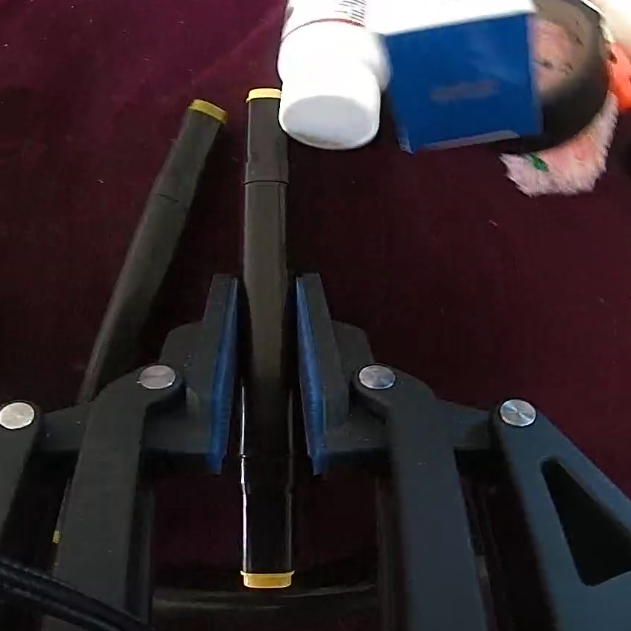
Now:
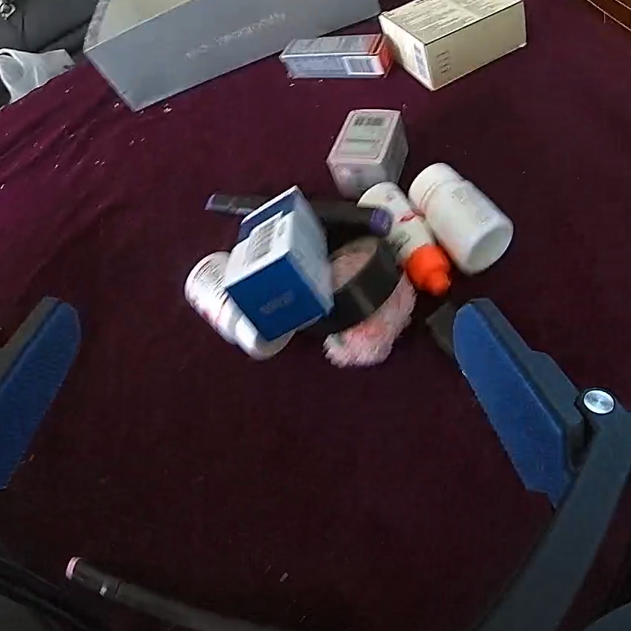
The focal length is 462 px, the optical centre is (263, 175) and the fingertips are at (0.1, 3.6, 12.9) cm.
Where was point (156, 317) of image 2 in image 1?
[179, 83]
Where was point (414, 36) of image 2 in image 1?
out of view
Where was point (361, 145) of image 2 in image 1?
out of view
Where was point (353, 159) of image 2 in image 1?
out of view
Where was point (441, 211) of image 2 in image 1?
[620, 10]
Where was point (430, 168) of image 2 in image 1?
out of view
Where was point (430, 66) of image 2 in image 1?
out of view
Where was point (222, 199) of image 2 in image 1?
out of view
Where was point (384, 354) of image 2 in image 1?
[594, 180]
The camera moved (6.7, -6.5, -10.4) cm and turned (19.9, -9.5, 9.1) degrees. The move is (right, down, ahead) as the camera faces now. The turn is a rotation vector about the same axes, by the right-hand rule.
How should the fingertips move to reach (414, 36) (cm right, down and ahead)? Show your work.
Same point in image 1: out of view, so can't triangulate
Estimated depth ≈ 31.9 cm
Right of the camera ≈ 11.3 cm
Down from the camera ≈ -10.3 cm
From the fingertips = (right, down, depth) − fingertips = (11.3, -10.3, 31.9) − (0.1, 3.6, 12.9) = (11.2, -13.9, 19.0) cm
If I closed now, would that point be between the fingertips? no
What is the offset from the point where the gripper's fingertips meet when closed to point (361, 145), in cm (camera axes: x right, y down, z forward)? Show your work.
Same point in image 1: out of view, so can't triangulate
Estimated depth ≈ 27.5 cm
Right of the camera = (x − centre x) × depth ÷ focal length = (361 − 263) × 27.5 ÷ 462 = 5.8 cm
Down from the camera = (y − centre y) × depth ÷ focal length = (145 − 175) × 27.5 ÷ 462 = -1.8 cm
From the fingertips = (right, down, depth) − fingertips = (5.8, -1.8, 27.5) − (0.1, 3.6, 12.9) = (5.7, -5.4, 14.6) cm
If I closed now, would that point be between the fingertips? no
